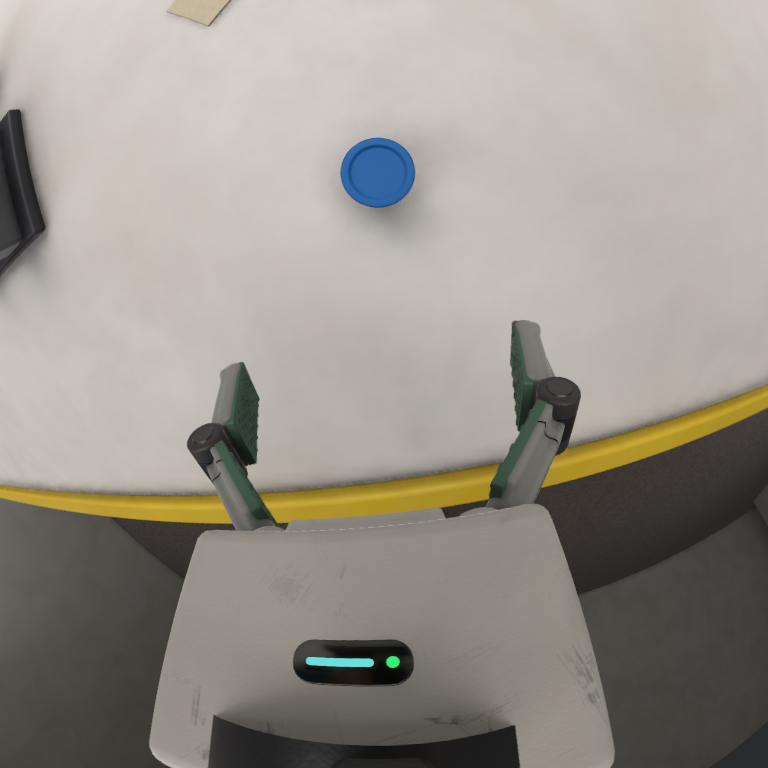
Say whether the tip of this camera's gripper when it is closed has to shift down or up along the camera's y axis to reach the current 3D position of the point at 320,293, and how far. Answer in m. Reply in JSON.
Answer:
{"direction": "up", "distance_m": 0.073}

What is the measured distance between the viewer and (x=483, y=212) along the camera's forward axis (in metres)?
0.253

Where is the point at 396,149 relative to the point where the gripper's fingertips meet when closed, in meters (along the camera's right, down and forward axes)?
(0.011, -0.138, 0.019)

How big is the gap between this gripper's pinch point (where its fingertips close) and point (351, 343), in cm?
17.3

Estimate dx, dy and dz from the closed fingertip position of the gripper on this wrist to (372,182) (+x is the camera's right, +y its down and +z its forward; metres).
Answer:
(-0.004, -0.121, 0.033)

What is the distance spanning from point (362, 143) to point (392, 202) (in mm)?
45

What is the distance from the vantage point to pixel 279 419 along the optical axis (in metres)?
0.382

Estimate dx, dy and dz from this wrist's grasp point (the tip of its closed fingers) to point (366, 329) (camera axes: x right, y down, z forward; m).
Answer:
(-0.013, -0.042, 0.160)

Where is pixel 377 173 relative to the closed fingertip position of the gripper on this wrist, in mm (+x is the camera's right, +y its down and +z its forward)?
(-1, -126, 29)

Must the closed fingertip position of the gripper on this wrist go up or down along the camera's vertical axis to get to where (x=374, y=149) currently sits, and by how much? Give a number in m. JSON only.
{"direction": "up", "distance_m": 0.139}

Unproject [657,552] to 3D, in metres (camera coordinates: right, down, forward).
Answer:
(3.664, 2.257, 3.029)

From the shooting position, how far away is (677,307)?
0.971 ft

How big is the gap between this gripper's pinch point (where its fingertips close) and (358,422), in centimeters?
23.6

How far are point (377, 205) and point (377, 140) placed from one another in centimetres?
4.5

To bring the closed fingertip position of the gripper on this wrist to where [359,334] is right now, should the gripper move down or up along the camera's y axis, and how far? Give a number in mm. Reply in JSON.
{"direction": "up", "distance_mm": 38}

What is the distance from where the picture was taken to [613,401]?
0.379m

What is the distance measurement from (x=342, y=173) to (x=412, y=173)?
0.148 ft

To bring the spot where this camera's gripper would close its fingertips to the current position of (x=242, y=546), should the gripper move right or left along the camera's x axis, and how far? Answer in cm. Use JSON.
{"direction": "left", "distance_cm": 2.6}

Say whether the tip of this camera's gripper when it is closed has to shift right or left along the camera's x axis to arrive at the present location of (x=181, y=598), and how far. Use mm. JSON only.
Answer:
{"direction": "left", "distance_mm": 37}

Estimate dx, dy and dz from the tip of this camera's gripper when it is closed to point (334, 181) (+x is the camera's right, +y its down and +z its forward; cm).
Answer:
(-3.7, -15.5, 7.9)
